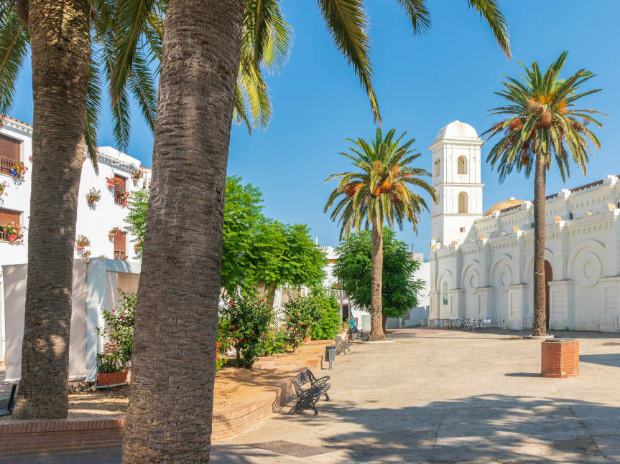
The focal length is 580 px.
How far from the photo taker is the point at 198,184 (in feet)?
12.6

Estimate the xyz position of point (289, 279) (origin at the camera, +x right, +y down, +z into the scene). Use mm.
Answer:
(-899, 2105, 25904)

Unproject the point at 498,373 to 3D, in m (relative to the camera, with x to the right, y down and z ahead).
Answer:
(5.03, 3.78, 15.19)

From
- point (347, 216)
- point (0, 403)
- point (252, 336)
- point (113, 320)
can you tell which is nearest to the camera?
point (0, 403)

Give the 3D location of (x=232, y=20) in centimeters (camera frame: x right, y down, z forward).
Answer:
(-54, -150, 421)

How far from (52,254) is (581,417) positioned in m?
8.47

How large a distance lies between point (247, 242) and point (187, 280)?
36.6 ft

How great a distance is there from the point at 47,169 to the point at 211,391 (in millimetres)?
5336

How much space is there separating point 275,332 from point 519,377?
8754 mm

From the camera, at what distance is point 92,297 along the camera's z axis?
12.3 meters

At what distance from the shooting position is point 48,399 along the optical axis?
798 cm

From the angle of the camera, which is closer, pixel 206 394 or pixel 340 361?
pixel 206 394

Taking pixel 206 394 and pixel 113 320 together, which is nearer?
pixel 206 394

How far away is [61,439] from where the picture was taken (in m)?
7.65

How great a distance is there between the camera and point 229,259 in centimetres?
1473

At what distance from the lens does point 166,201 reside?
3820 millimetres

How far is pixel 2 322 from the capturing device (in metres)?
20.8

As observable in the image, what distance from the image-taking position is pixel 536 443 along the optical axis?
8.02 meters

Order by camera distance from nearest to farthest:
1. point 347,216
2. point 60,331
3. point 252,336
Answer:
point 60,331
point 252,336
point 347,216

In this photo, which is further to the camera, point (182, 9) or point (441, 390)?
point (441, 390)

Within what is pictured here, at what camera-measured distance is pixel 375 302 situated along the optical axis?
29411 millimetres

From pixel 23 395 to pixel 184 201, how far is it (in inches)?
223

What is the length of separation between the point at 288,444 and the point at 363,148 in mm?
22392
